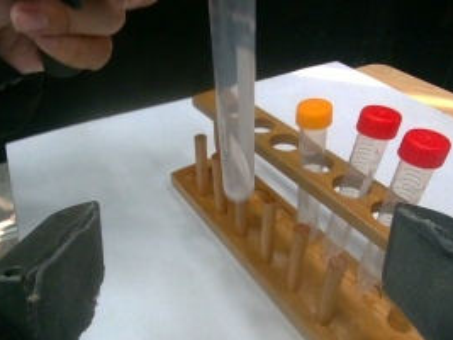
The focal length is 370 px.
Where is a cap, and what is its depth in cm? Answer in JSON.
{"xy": [425, 147], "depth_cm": 17.1}
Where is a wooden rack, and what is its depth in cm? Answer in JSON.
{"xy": [358, 332], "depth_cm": 22.7}
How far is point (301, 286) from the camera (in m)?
0.254
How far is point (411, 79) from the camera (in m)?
0.578
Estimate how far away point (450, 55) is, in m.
1.294
